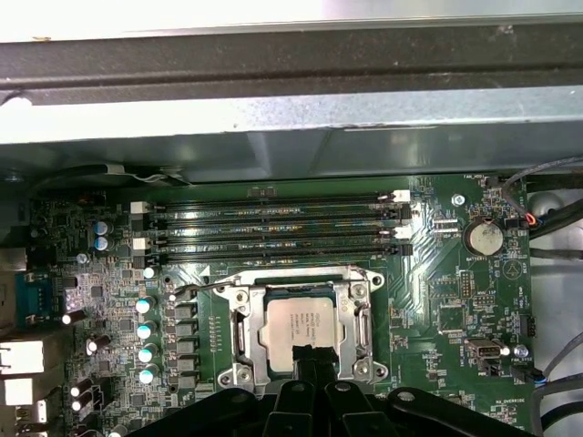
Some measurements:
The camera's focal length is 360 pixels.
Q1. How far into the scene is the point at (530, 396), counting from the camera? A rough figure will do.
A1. about 22 cm

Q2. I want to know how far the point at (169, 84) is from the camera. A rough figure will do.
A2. about 7 cm

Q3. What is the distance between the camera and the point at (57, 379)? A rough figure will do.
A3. about 21 cm

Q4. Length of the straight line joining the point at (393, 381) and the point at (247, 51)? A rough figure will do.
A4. about 21 cm

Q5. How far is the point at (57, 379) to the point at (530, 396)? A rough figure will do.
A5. about 28 cm

